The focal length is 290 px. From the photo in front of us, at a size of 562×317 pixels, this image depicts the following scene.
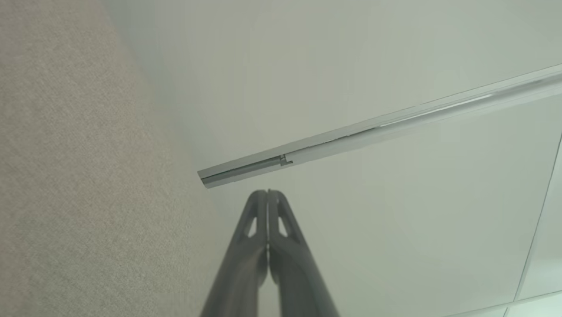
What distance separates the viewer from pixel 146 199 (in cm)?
27.4

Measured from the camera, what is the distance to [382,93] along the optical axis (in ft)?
2.404

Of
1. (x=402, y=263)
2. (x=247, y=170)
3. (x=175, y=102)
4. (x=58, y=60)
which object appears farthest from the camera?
(x=402, y=263)

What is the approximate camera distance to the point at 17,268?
0.142 metres

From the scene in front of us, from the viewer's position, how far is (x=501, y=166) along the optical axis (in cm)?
86.8

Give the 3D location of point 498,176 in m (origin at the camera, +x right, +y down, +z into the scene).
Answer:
(0.663, 0.056, 0.884)

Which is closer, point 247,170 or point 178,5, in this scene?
point 178,5

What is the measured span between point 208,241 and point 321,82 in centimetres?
47.4

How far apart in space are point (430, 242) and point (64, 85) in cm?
110.4

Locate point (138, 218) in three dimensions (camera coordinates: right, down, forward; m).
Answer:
(-0.129, 0.054, 0.253)

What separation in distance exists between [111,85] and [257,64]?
1.404 feet

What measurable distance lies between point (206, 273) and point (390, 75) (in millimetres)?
611

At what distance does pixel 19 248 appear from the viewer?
146 mm

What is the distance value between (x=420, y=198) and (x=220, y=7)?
2.520ft

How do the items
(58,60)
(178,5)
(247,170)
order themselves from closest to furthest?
(58,60) → (178,5) → (247,170)

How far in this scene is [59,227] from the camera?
174mm

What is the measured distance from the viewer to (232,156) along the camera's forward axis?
78.1 cm

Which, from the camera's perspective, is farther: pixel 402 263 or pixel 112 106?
pixel 402 263

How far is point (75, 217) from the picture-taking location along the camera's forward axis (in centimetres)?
18.7

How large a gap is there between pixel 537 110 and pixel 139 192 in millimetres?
994

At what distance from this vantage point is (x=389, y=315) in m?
1.208

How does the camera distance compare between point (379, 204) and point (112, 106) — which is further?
point (379, 204)

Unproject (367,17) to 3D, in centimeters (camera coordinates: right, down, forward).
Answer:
(18.5, -30.3, 64.1)
